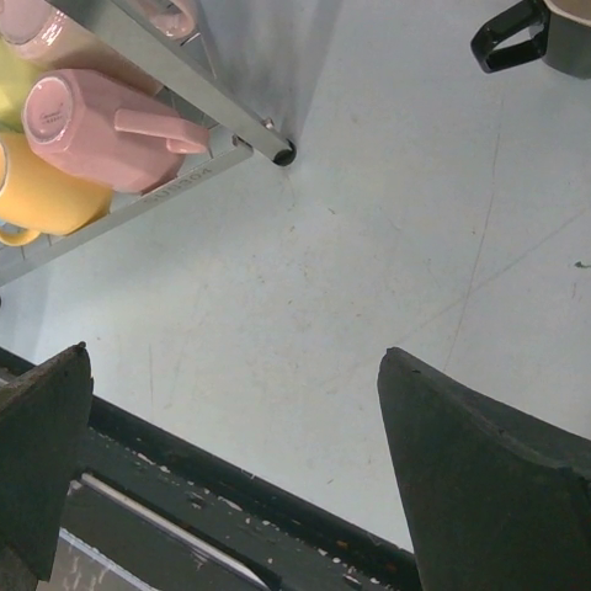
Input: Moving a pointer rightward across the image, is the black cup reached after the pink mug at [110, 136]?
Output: yes
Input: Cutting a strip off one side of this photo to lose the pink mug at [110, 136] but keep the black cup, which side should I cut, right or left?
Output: left
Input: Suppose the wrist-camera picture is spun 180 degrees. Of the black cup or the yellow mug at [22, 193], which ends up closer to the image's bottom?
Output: the black cup
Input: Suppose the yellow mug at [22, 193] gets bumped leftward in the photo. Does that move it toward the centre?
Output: no
